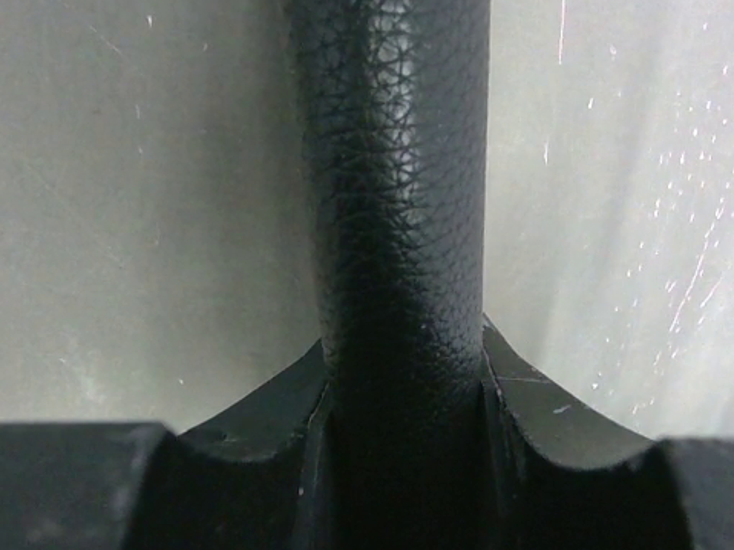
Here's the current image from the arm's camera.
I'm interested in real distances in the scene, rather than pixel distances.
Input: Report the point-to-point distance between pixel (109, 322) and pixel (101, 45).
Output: approximately 0.062 metres
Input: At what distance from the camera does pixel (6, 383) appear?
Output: approximately 0.139 metres
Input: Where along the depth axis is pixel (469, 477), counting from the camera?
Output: approximately 0.100 metres
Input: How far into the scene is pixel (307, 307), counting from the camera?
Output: approximately 0.170 metres
